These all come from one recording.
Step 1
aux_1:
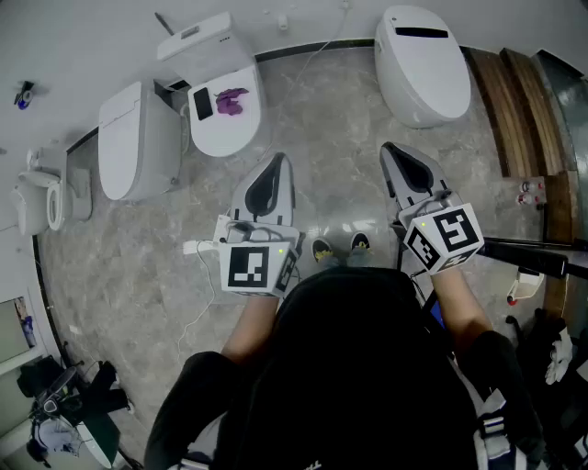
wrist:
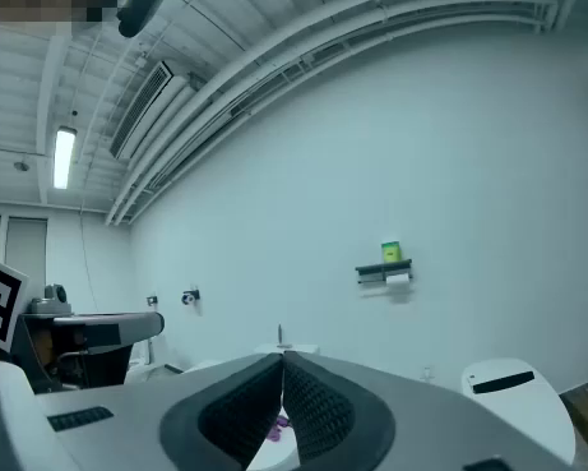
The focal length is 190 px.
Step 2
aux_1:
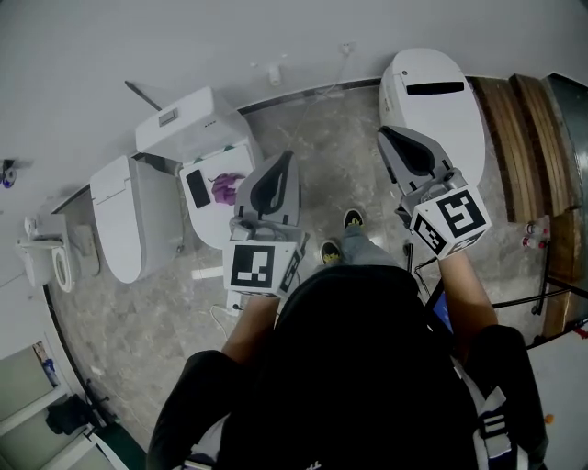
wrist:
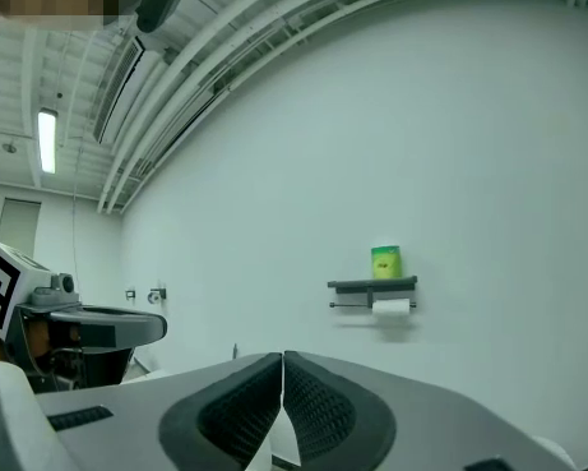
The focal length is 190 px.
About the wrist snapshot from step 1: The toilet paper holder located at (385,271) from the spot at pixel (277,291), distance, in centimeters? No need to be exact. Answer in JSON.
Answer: {"result_cm": 75}
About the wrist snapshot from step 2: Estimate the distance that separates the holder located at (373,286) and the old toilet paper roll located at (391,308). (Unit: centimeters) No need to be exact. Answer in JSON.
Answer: {"result_cm": 9}
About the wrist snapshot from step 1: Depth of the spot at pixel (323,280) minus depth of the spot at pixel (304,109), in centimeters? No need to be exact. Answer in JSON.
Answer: {"result_cm": -21}
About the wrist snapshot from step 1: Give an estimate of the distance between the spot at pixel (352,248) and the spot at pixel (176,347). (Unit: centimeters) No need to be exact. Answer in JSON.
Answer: {"result_cm": 251}
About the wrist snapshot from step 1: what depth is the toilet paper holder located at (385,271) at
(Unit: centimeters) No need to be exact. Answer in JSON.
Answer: {"result_cm": 101}
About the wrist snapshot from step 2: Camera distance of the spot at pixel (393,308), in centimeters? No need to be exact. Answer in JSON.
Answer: {"result_cm": 53}
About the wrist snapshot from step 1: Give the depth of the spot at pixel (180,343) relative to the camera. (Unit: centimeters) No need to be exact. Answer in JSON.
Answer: {"result_cm": 197}
